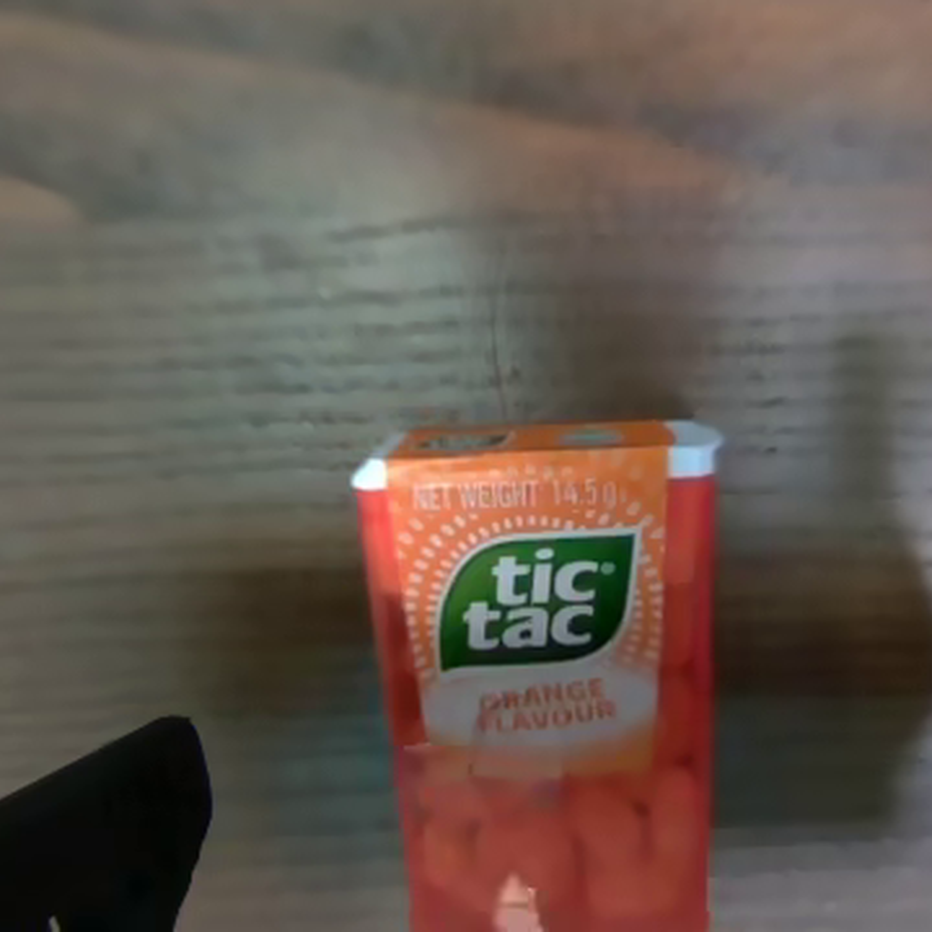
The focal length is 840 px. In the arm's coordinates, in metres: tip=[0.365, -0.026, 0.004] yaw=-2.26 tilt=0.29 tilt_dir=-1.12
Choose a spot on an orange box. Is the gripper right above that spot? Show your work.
Orange box: pixel (542, 645)
Spot straight below the gripper: (594, 778)
Gap right in the picture ≈ -0.005 m
Gap up in the picture ≈ 0.018 m
Picture right, in the arm's axes = (cos(yaw), sin(yaw)) = (cos(-2.26), sin(-2.26)) = (-0.636, -0.772)
Picture up, in the arm's axes = (-sin(yaw), cos(yaw)) = (0.772, -0.636)
Move = gap right * picture right + gap up * picture up = -0.005 * (-0.636, -0.772) + 0.018 * (0.772, -0.636) = (0.017, -0.008) m
Target = tip + move = (0.365, -0.026) + (0.017, -0.008) = (0.382, -0.034) m
Length of the move = sqrt(0.017^2 + (-0.008)^2) = 0.019 m
Lined up (within 0.02 m)? 0.019 < 0.02, so yes
